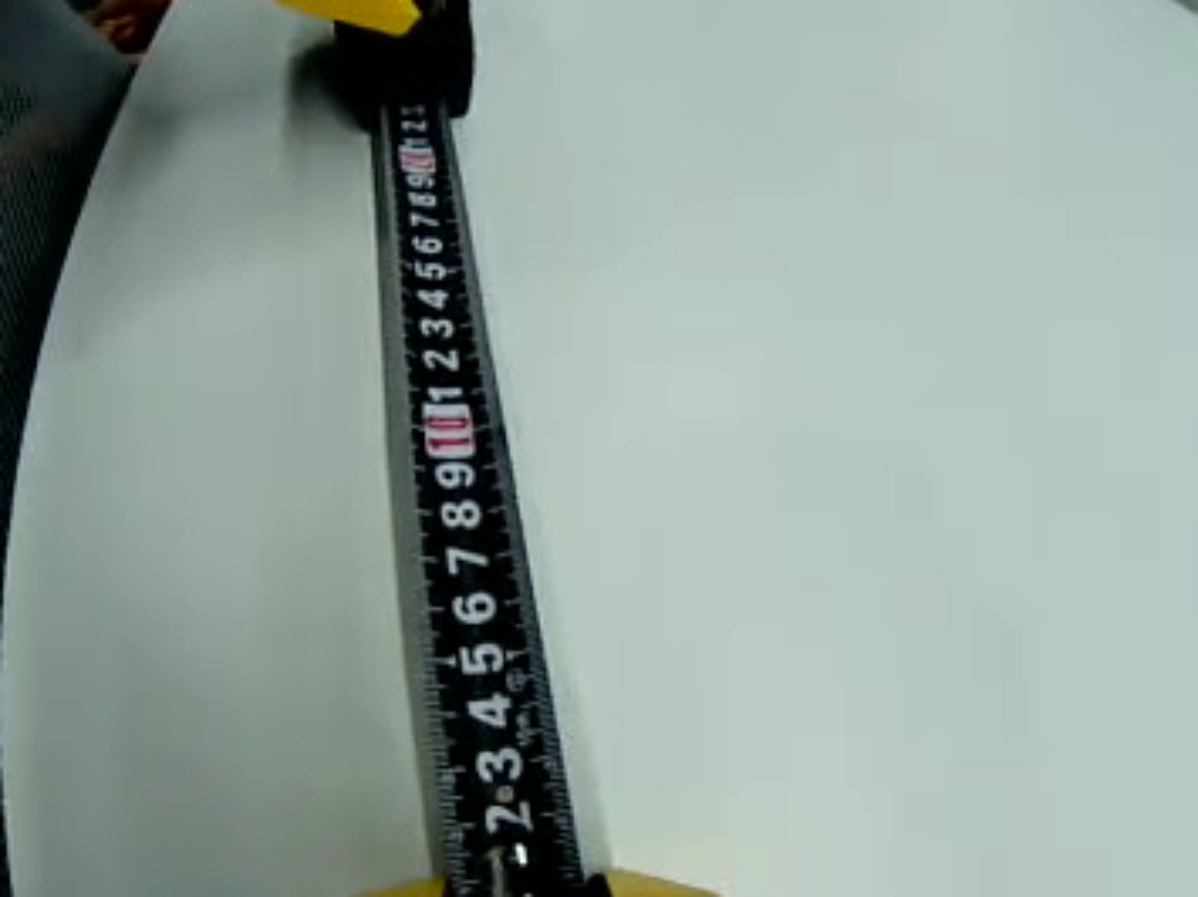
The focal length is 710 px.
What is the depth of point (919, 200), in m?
0.19
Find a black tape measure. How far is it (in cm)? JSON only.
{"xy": [487, 713], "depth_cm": 12.4}
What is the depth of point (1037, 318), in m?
0.17
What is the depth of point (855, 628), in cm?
14.3
